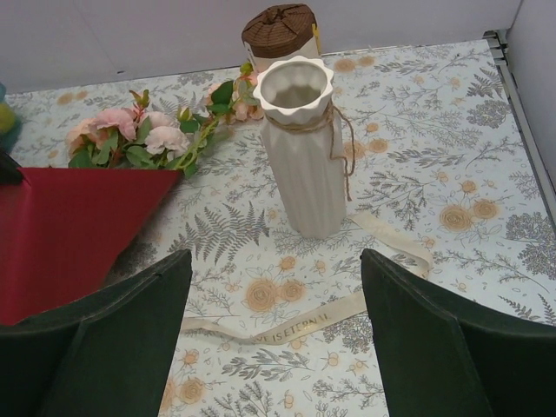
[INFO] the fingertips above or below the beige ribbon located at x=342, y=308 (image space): Above.
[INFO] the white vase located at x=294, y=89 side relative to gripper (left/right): Right.
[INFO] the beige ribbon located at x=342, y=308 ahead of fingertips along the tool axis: 3.9 inches.
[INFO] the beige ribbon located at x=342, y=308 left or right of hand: Right.
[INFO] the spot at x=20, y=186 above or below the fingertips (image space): Above.
